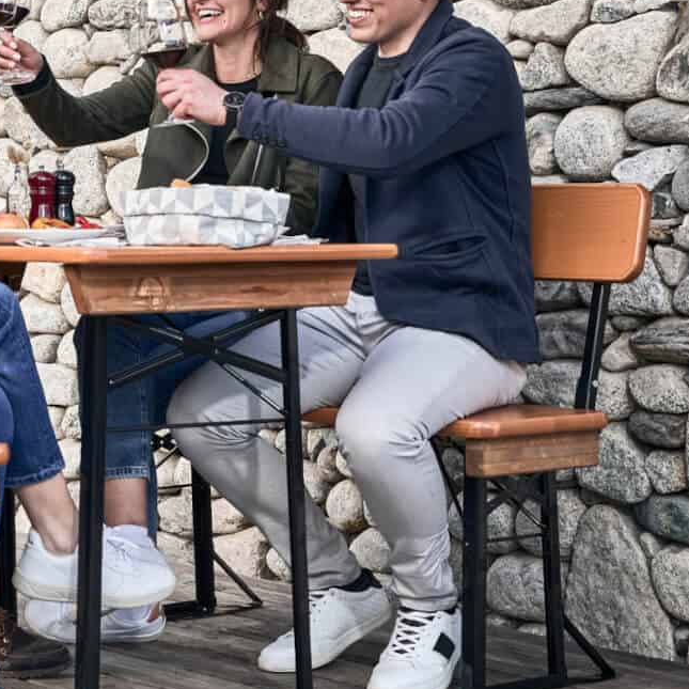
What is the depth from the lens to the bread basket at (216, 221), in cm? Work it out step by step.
Opposite edges: (121, 213), (287, 219)
Actual size parallel to the image plane ≈ 26.2 cm
Size in the image = √((287 - 121)² + (219 - 213)²) = 166 px
Focal length ≈ 2150 px
Distance from the camera = focal length · actual size / size in the image = 2150 · 26.2 / 166 = 339.3 cm
